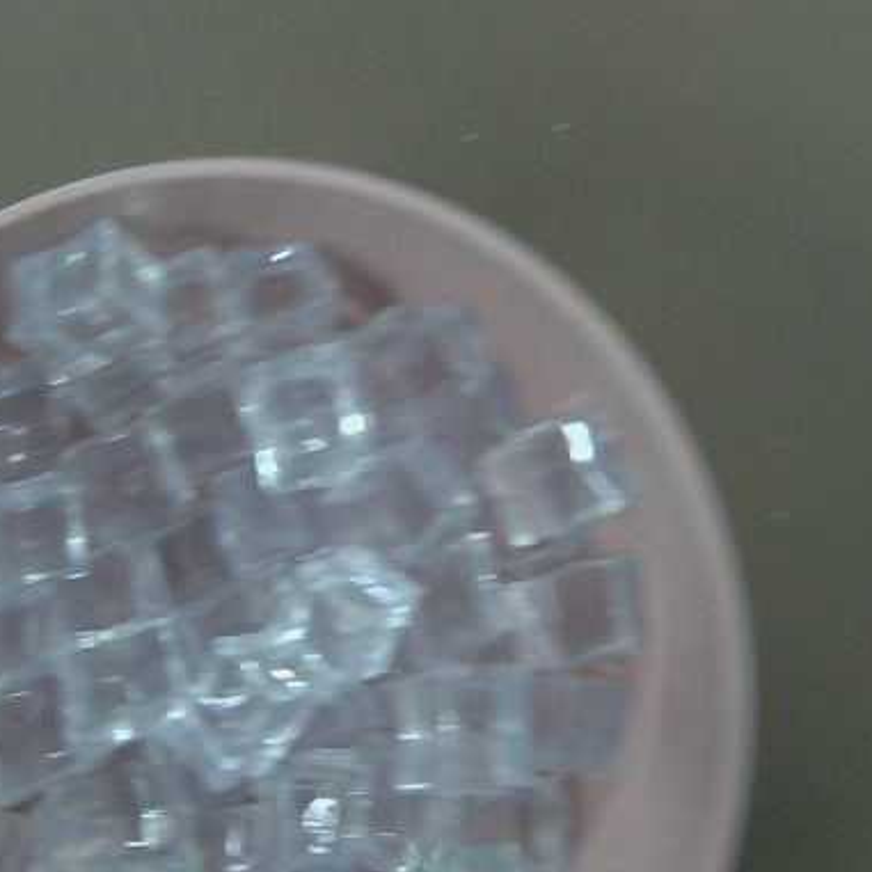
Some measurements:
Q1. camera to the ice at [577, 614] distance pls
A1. I'd estimate 21.6 centimetres.

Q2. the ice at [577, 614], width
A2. Around 2.5 centimetres across.

